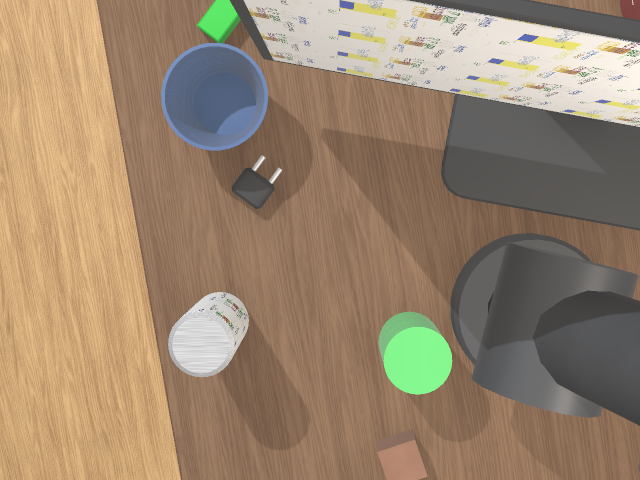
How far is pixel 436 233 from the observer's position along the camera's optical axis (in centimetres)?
86.4

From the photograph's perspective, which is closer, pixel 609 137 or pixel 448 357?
pixel 448 357

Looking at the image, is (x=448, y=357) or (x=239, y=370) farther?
(x=239, y=370)

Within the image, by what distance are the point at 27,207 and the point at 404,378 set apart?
1179mm

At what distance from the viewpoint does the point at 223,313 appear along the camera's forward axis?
76.2cm

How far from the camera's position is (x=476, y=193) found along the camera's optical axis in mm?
851

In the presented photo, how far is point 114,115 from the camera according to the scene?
1.754 m

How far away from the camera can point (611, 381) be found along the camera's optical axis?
0.627 metres

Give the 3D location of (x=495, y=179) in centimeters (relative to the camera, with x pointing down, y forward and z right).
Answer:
(-5.5, 85.0, 16.0)

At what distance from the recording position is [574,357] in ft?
2.176

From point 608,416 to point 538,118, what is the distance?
28.6cm

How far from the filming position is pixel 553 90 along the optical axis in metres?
0.624

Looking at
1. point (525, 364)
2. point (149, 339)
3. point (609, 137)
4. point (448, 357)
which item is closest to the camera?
point (525, 364)

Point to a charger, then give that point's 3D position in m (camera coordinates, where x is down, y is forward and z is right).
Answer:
[254,185], at (-0.049, 0.841, -0.059)

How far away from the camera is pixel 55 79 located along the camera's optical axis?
1.751m

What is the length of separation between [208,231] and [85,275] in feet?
3.193

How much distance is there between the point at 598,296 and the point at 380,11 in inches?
12.87

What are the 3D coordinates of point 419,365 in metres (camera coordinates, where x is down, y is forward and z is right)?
(0.105, 0.783, 0.083)

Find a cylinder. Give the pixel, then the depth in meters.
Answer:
(414, 353), 0.782 meters
